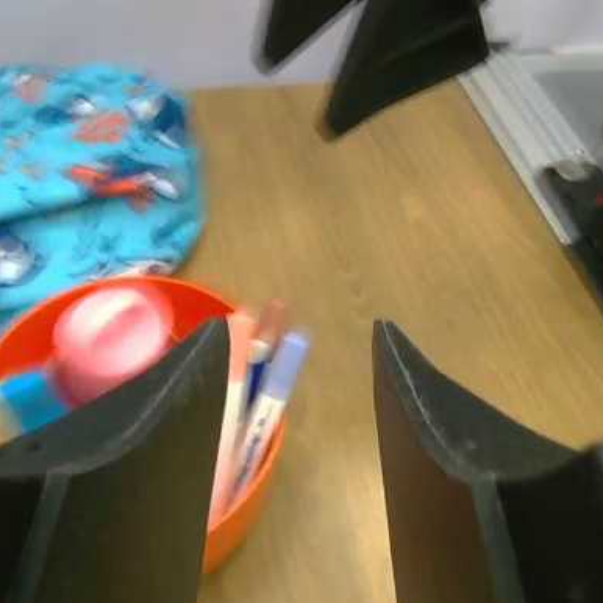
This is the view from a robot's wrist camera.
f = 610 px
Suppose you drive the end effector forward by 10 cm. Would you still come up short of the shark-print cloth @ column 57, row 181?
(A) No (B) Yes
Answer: (B) Yes
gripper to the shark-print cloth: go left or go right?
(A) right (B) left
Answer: (B) left
